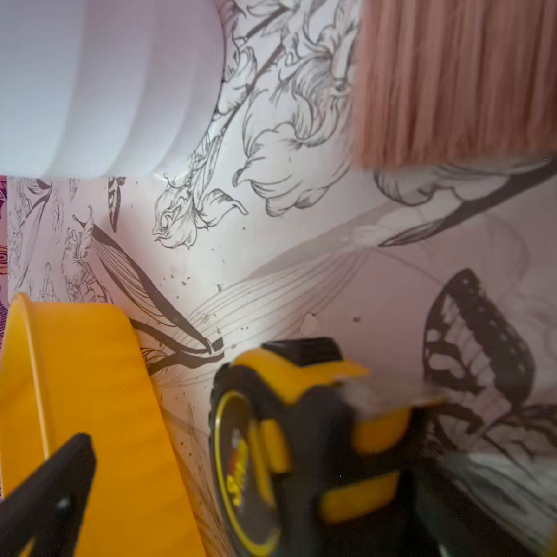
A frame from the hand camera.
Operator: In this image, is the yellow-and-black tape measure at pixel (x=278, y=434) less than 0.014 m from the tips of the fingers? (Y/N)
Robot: N
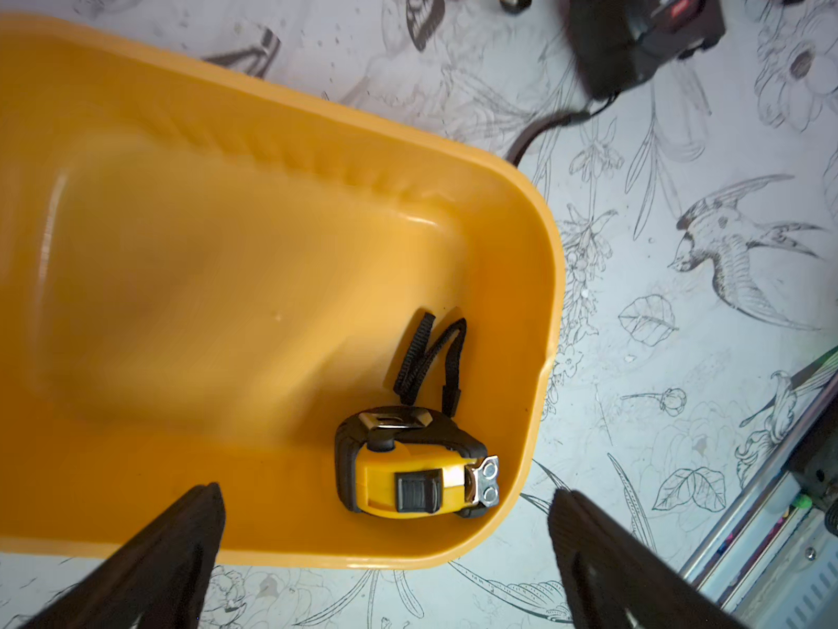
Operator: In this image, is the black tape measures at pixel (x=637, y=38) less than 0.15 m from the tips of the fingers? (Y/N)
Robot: N
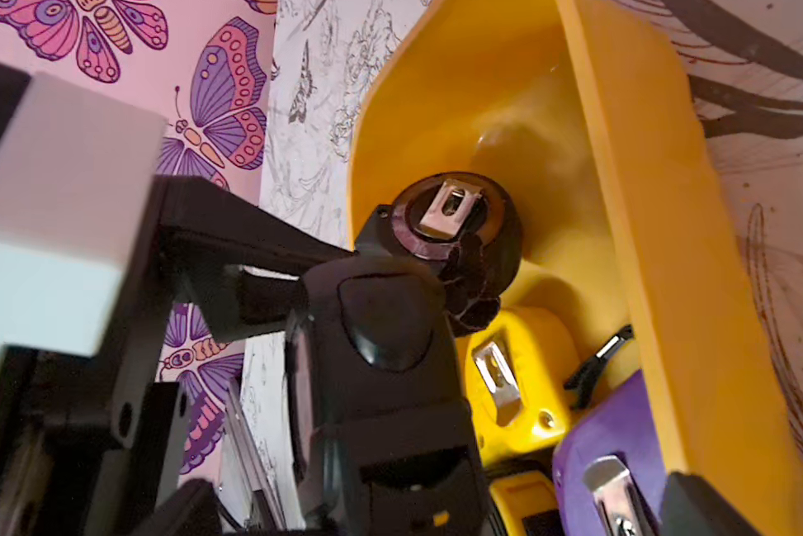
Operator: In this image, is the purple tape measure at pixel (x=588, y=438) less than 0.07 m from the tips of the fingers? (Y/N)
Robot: N
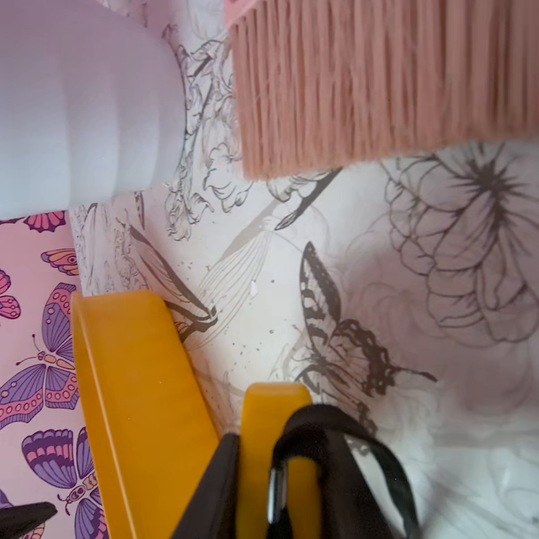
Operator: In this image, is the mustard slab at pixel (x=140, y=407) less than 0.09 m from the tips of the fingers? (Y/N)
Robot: N
